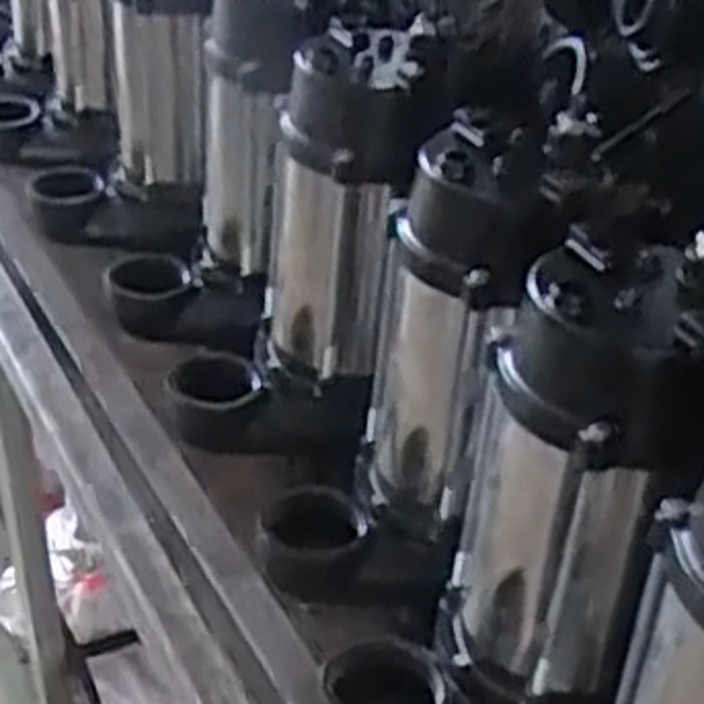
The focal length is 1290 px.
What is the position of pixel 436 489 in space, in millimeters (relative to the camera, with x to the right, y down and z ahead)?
(56, 93, 865)

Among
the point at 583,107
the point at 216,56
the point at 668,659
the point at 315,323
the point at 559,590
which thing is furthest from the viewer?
the point at 216,56

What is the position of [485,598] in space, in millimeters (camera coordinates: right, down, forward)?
(79, 147, 764)

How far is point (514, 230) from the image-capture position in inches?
28.44

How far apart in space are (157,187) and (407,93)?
1.338ft

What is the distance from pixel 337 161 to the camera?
0.893 meters

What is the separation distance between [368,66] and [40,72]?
70.4 cm

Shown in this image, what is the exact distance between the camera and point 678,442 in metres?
0.640

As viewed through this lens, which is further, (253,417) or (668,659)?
(253,417)

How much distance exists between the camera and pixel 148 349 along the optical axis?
1.168 metres

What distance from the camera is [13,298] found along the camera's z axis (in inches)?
50.84

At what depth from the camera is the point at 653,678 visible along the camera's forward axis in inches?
24.68

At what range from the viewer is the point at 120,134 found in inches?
49.62

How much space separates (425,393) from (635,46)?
0.938ft

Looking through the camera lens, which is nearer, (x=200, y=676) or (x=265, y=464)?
(x=200, y=676)

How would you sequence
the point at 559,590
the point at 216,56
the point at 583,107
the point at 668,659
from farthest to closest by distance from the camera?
1. the point at 216,56
2. the point at 583,107
3. the point at 559,590
4. the point at 668,659

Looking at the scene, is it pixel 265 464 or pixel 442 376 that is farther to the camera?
pixel 265 464

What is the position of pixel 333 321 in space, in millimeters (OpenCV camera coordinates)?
(-14, -22, 963)

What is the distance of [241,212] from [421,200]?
37.6cm

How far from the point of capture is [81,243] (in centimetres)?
125.1

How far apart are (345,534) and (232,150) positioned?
0.401m

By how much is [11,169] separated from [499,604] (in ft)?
3.004

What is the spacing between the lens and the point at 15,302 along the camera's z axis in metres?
1.289
